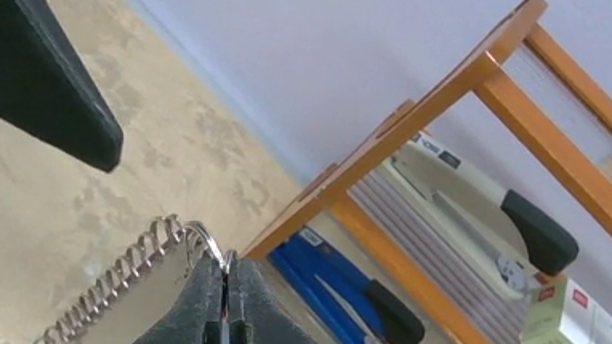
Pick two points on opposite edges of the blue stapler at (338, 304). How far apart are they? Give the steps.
Real span ≈ 5.6 cm
Edges: (322, 321), (366, 276)
Span in the image = √((366 − 322)² + (321 − 276)²) = 63 px
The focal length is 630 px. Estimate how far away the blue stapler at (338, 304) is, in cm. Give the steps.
Depth = focal length × real span ÷ span in the image = 630 × 5.6 ÷ 63 = 56.0 cm
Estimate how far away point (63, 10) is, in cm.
60.8
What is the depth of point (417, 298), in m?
0.423
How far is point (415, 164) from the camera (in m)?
0.456
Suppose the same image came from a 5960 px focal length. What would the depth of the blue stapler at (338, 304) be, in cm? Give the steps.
Depth = focal length × real span ÷ span in the image = 5960 × 5.6 ÷ 63 = 529.8 cm
